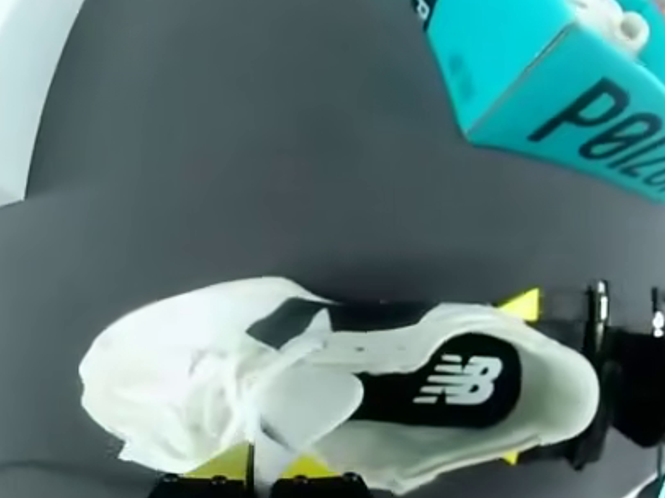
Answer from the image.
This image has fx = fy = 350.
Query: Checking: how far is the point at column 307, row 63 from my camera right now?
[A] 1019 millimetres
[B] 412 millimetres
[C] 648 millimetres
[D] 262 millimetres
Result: [D]
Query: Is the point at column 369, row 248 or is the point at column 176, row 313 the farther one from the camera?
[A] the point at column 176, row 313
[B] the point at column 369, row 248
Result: [B]
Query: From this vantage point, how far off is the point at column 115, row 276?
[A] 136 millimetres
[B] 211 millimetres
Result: [B]
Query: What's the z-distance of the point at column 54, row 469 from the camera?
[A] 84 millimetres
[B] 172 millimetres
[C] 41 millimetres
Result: [B]
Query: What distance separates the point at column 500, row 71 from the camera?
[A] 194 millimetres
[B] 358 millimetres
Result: [A]
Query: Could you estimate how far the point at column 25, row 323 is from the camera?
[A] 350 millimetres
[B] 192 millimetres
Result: [B]
